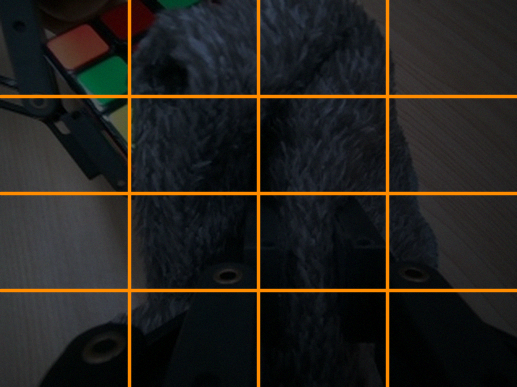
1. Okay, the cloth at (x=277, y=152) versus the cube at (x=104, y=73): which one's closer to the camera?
the cloth
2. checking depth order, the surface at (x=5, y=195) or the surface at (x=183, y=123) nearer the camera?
the surface at (x=183, y=123)
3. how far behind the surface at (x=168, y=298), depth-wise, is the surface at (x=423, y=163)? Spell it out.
fourteen centimetres
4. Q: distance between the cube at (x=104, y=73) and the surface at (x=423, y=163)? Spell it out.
twenty centimetres
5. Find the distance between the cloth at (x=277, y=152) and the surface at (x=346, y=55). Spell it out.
three centimetres
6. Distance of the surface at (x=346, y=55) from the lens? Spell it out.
nine centimetres
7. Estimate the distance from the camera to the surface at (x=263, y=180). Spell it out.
nine centimetres
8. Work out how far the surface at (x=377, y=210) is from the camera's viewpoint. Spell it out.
ten centimetres
